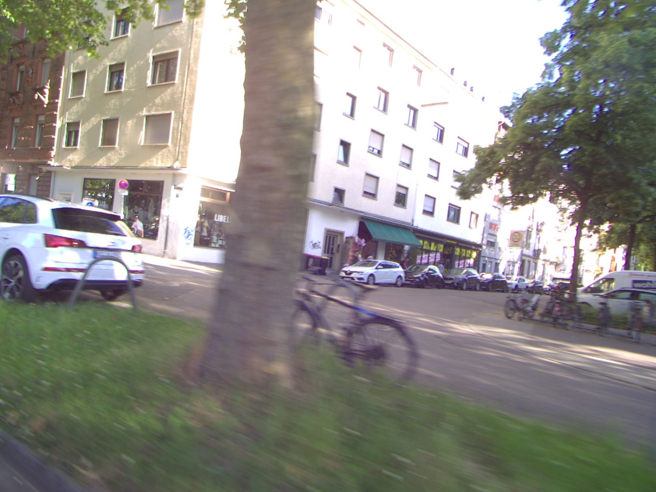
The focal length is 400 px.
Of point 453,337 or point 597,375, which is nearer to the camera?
point 597,375

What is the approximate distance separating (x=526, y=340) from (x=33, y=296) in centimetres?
1018

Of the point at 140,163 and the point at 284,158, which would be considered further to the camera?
the point at 140,163

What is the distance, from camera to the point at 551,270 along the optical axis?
190ft

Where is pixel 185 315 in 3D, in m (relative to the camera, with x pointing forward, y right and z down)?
(7.01, -2.53, 1.17)

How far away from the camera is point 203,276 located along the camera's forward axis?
14555mm

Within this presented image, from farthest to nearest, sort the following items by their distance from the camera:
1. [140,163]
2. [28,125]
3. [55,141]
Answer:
[28,125] > [55,141] > [140,163]

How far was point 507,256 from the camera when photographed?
1810 inches

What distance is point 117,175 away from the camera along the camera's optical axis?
20.8 meters

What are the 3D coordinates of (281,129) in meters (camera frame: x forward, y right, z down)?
(2.92, -0.34, -0.81)

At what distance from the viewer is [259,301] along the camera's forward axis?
9.64 feet

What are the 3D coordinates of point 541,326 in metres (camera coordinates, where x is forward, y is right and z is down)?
(13.23, 6.77, 2.48)

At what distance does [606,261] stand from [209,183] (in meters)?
87.6

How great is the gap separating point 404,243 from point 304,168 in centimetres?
2632

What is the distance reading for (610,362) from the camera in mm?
8594

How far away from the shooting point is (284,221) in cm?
305

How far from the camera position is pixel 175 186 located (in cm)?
1865

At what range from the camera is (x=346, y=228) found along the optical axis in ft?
86.9

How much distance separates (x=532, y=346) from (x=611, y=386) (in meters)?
2.74

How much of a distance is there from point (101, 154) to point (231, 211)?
73.7 feet

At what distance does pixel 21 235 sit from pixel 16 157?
2694 cm

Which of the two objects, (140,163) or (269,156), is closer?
(269,156)

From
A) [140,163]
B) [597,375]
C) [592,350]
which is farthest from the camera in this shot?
[140,163]
